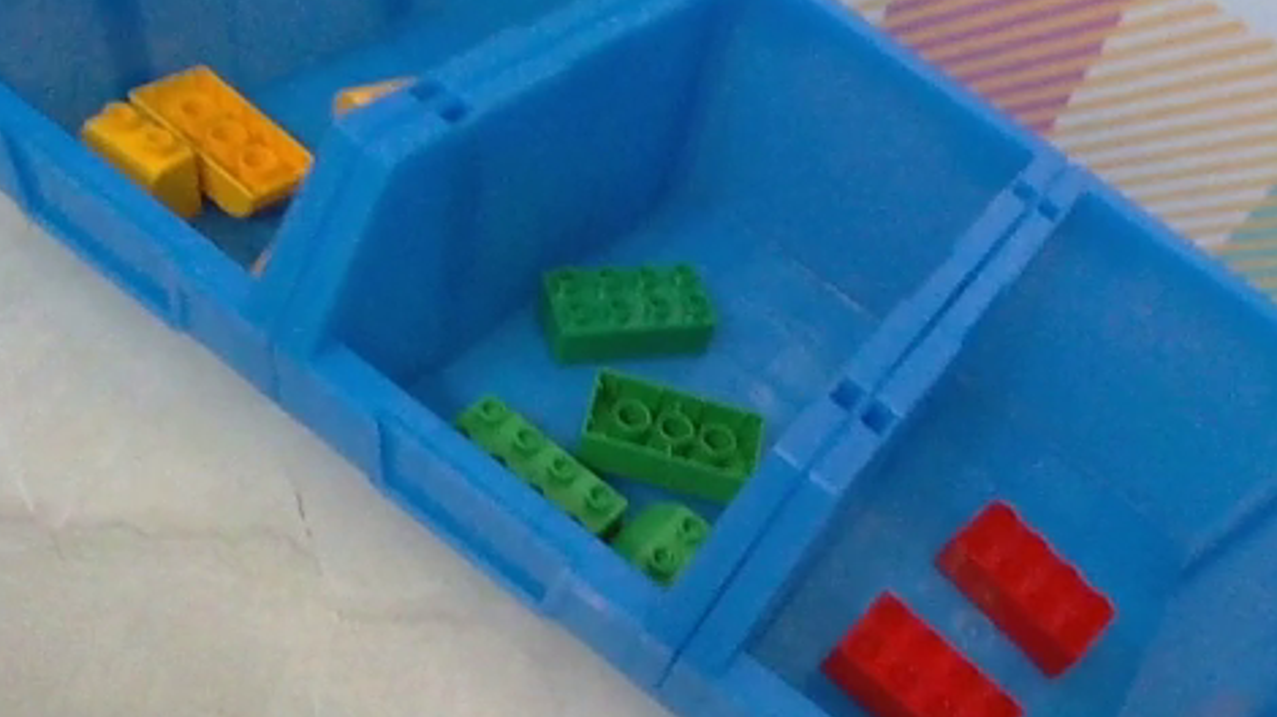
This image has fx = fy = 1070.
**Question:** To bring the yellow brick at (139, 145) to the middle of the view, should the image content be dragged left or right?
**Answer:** right

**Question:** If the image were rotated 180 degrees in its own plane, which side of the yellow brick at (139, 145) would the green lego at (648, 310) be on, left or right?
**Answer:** left

